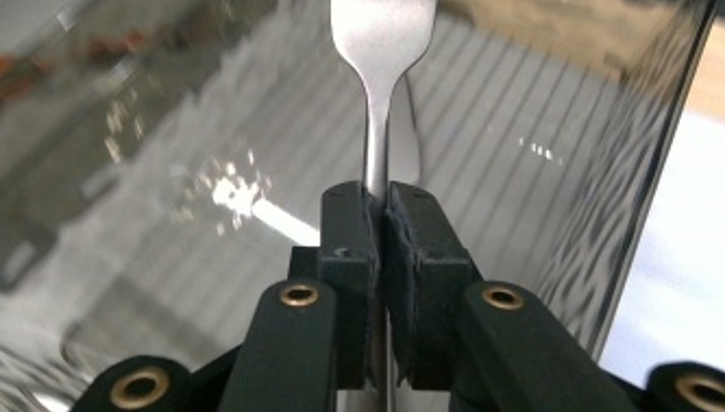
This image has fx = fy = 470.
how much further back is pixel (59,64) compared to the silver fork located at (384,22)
35 mm.
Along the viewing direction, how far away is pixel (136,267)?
192 mm.
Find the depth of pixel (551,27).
241 mm.
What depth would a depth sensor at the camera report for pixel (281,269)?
193 mm.
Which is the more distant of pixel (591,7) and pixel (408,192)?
Pixel (591,7).
